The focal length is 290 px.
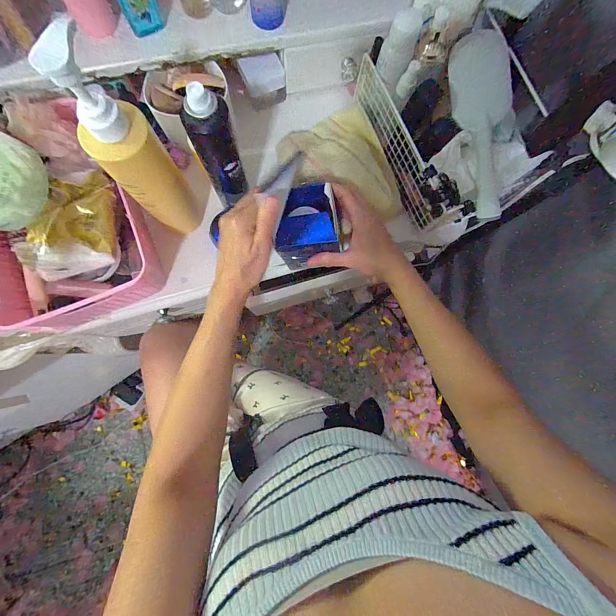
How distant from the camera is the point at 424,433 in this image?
3.675ft

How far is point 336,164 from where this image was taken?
15.96 inches

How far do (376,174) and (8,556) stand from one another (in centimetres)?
165.4

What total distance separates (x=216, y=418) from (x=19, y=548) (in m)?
1.345

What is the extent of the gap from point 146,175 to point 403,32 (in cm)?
35.7

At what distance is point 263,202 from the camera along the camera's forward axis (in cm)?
30.1

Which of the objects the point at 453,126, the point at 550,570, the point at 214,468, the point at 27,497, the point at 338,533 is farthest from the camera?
the point at 27,497

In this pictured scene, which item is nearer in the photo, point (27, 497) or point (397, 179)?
point (397, 179)

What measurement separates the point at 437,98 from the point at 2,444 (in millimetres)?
1563

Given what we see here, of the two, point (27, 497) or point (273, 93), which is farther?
point (27, 497)

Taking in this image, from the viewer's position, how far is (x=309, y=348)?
1.173 metres

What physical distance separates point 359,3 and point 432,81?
0.183 metres

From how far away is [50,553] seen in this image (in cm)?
101.1

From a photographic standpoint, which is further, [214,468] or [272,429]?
[272,429]

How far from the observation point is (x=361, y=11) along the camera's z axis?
0.414 metres

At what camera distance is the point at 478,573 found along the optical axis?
16.3 cm

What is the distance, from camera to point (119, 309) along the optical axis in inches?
16.66

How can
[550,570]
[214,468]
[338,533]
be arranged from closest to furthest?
[550,570], [338,533], [214,468]

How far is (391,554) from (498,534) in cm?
6.8

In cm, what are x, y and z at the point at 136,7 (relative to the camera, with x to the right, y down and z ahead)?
(-20.4, -35.8, 34.2)

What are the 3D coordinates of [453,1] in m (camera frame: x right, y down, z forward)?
(0.168, -0.354, 0.331)

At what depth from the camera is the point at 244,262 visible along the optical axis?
0.319 meters

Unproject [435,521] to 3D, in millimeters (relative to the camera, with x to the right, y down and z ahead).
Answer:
(90, 150, 201)
